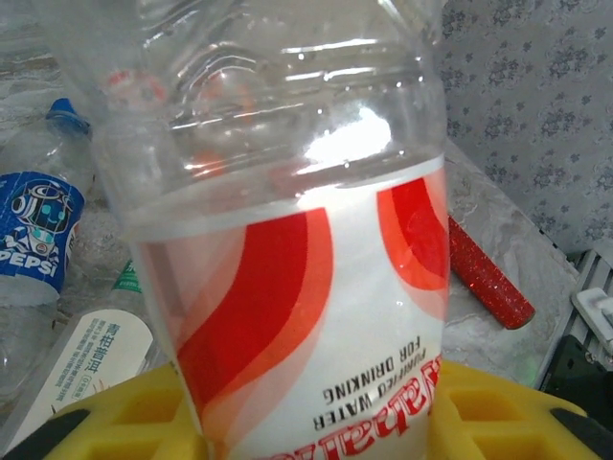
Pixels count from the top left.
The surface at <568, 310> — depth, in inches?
About 19.9 in.
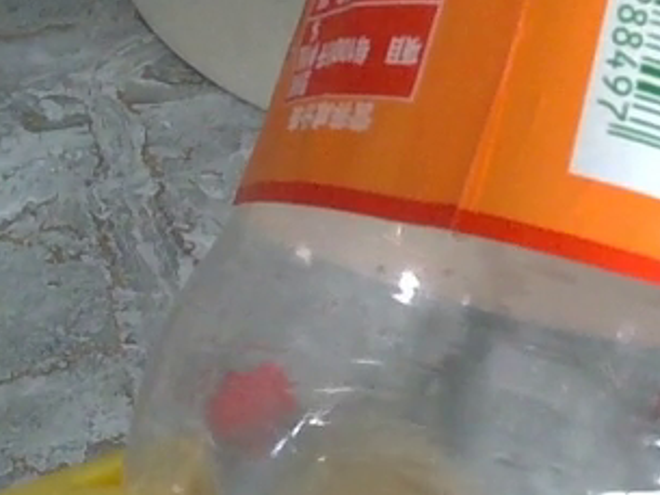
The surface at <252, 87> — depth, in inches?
About 14.6 in.
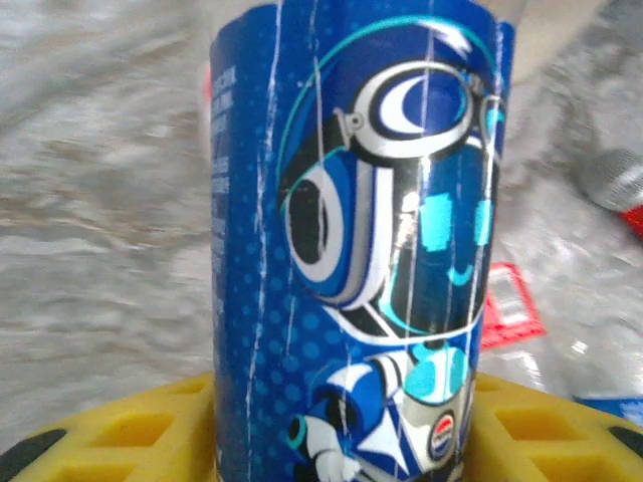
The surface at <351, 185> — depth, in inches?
About 1.8 in.
